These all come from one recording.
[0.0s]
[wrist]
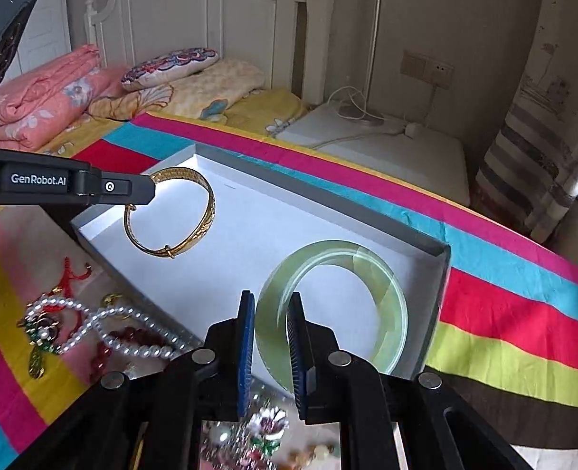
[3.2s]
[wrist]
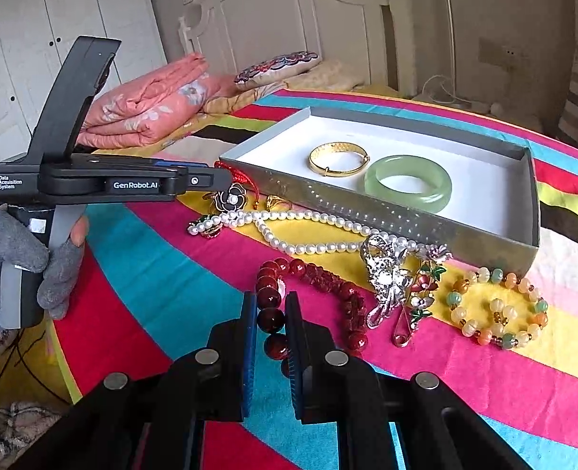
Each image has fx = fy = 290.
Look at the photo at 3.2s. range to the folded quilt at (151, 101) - 0.99 metres
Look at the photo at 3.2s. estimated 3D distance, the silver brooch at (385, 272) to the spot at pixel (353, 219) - 0.06 metres
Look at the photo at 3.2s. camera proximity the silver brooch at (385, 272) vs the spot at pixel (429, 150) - the silver brooch at (385, 272)
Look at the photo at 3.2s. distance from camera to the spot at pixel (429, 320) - 0.15 metres
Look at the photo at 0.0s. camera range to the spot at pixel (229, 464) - 0.12 metres
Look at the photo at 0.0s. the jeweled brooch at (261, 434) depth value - 0.14 metres
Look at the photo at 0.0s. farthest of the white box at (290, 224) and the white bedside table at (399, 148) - the white bedside table
